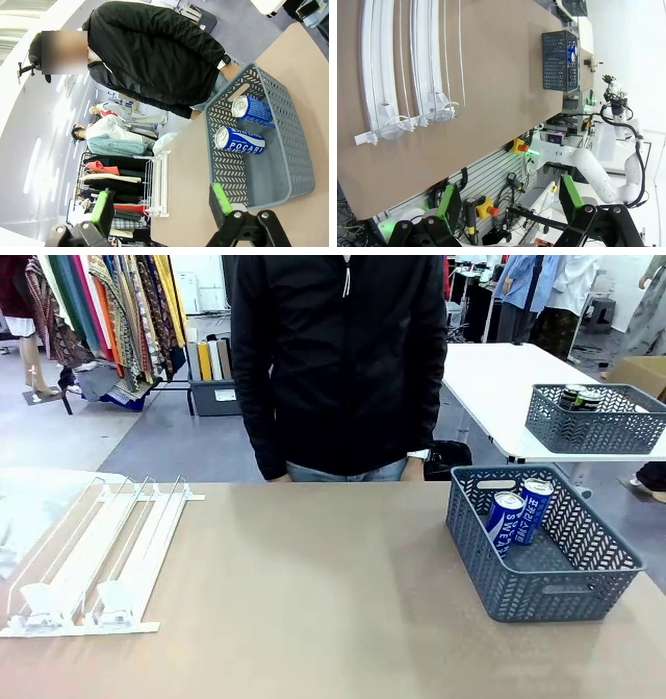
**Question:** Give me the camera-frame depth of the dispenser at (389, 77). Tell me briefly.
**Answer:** 29.5 cm from the camera.

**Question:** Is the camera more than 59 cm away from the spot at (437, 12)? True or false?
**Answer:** false

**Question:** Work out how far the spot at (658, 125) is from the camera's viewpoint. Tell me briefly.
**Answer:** Roughly 352.1 cm from the viewpoint.

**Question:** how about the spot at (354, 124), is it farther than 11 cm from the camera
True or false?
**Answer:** true

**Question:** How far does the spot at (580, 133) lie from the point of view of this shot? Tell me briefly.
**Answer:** 272.4 cm from the camera.

